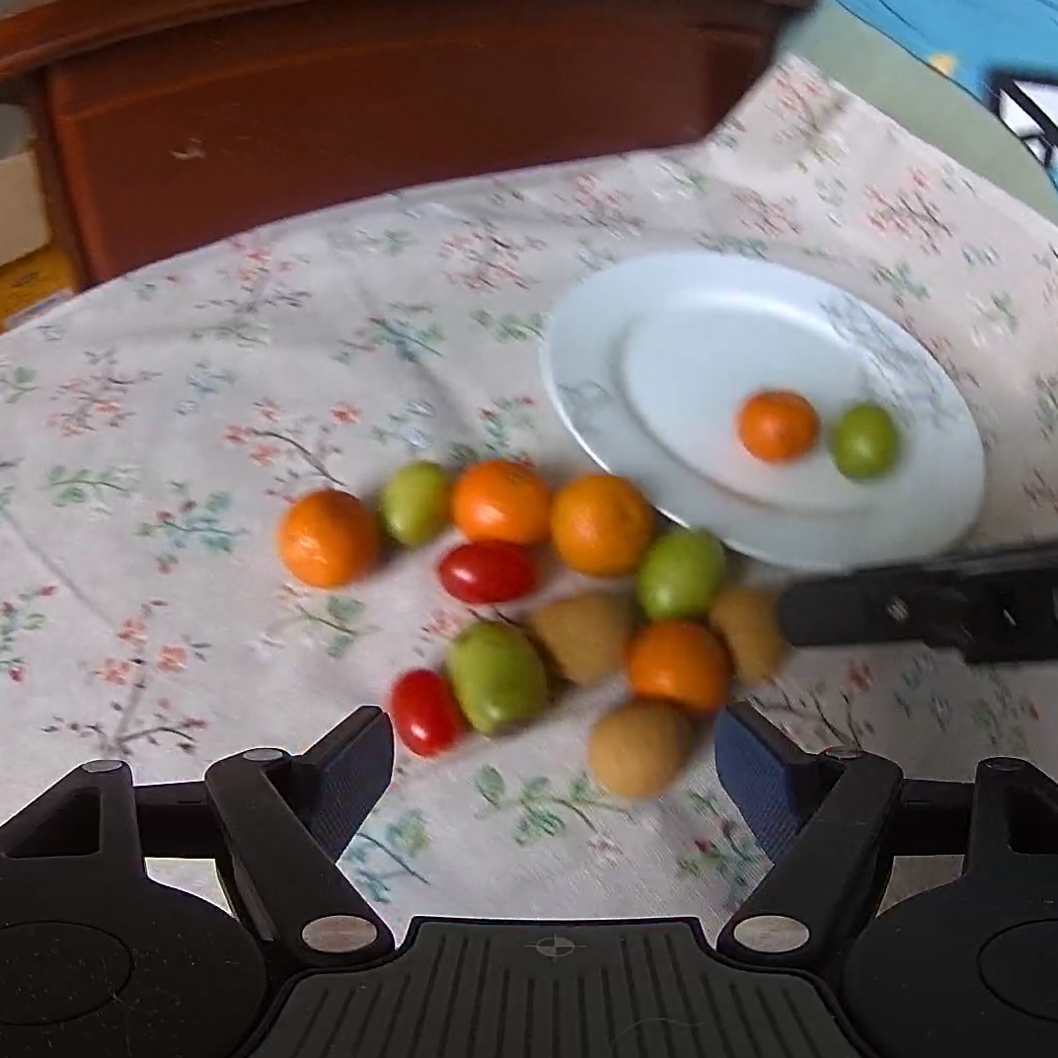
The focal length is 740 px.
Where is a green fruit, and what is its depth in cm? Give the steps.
Pixel: (497, 677)
Edge pixels: (471, 625), (520, 723)
Span in pixels = √((520 - 471)² + (723 - 625)²) = 110 px
Actual span ≈ 3.0 cm
Distance from the camera = focal length × actual span / span in pixels = 740 × 3.0 / 110 = 20.2 cm
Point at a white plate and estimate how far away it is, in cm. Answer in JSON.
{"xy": [656, 347], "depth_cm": 32.1}
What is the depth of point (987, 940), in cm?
5.3
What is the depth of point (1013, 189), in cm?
32.4
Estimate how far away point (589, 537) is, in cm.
23.1
